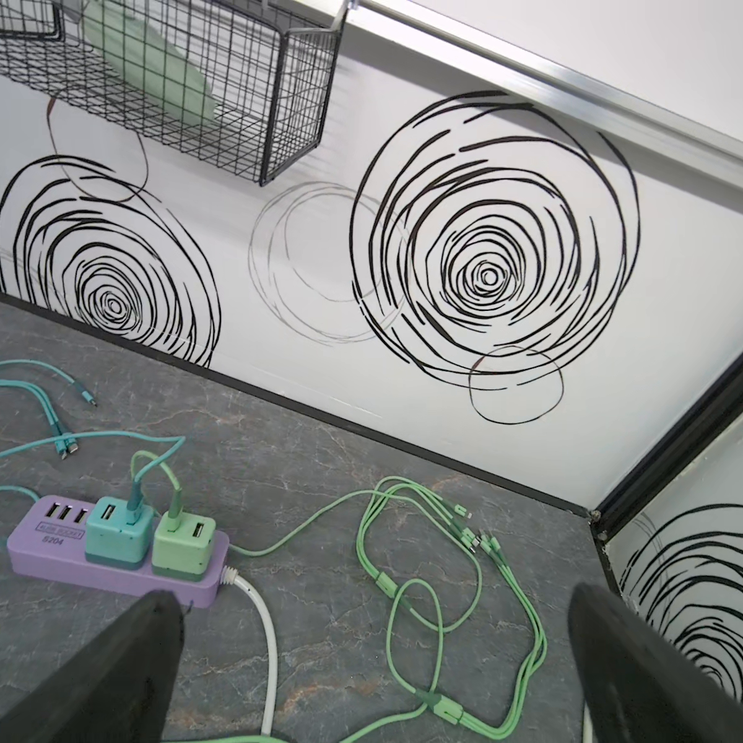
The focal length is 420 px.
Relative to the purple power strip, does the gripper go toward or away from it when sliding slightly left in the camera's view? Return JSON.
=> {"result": "toward"}
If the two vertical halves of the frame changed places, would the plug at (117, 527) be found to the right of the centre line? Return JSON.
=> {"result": "yes"}
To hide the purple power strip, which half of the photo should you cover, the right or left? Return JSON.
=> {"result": "left"}
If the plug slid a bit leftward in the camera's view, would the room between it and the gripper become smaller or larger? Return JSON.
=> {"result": "larger"}
